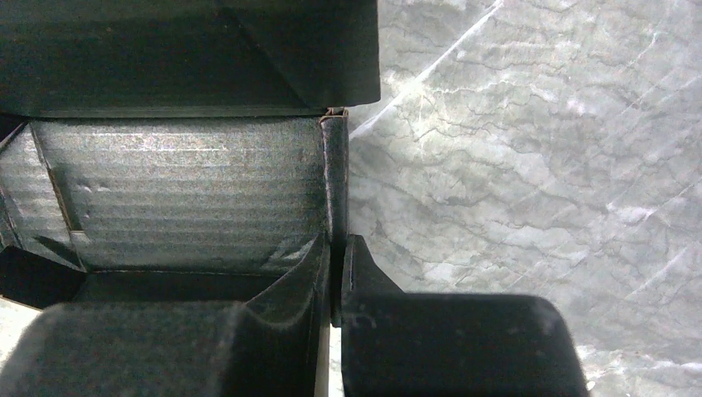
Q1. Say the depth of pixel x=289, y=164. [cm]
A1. I'd say 14.5 centimetres.

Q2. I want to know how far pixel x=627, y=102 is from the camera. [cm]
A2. That's 12.8 centimetres.

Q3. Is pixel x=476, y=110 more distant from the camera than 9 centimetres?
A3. yes

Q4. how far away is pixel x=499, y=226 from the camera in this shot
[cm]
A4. It's 14.7 centimetres away.

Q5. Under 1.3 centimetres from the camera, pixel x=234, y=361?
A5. no

